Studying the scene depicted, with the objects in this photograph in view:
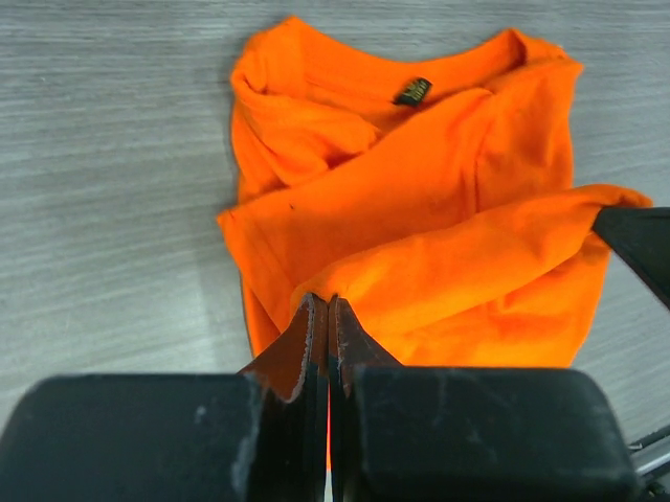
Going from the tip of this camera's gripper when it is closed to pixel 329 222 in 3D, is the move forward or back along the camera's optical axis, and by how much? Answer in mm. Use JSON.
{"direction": "forward", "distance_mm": 65}

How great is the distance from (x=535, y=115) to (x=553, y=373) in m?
0.245

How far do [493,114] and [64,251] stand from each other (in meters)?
0.232

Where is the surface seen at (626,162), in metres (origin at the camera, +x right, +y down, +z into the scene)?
(0.223, -0.070, 0.312)

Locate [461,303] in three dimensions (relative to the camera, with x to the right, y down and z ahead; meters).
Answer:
(0.055, 0.022, 0.181)

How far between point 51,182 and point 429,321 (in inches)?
6.89

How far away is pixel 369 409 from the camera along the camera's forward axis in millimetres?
34

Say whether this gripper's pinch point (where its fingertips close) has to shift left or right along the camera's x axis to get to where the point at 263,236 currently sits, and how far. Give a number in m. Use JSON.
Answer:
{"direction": "left", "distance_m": 0.033}

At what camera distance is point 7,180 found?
0.562 feet

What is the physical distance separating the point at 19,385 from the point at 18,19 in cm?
15.9

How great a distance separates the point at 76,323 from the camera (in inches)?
7.65

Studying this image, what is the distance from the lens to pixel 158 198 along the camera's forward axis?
0.640 ft

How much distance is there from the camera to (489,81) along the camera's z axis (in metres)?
0.238

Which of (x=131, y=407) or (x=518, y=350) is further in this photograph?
(x=518, y=350)

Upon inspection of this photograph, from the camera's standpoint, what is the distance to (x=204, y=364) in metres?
0.224

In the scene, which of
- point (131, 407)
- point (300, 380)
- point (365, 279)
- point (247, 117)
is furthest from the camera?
point (247, 117)

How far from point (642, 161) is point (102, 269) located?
38.1 cm

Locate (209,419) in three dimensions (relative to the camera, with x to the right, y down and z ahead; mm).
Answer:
(-10, 13, 32)

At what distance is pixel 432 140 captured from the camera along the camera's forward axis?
22.8 centimetres

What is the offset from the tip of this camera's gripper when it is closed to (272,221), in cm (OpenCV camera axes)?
(-2.8, -3.4, 5.4)

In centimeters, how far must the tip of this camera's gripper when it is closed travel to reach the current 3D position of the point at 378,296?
2.6

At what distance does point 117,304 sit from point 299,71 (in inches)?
5.62

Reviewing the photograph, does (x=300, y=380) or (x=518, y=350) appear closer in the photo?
(x=300, y=380)

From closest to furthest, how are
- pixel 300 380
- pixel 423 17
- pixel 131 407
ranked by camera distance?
pixel 131 407 < pixel 300 380 < pixel 423 17

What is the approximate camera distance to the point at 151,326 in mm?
208

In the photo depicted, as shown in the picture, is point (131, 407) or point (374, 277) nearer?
point (131, 407)

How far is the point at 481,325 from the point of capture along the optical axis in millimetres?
220
